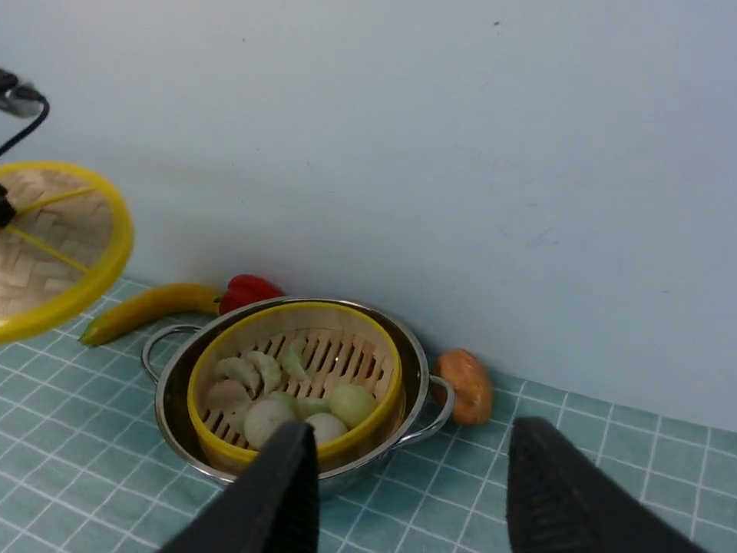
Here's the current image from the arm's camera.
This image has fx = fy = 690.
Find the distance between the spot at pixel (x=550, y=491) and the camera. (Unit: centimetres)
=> 9.0 centimetres
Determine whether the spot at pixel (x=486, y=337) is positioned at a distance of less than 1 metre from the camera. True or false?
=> true
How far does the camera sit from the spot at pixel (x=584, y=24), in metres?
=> 0.555 metres
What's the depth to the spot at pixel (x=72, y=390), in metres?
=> 0.838 metres
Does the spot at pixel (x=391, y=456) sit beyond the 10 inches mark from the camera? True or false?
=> true
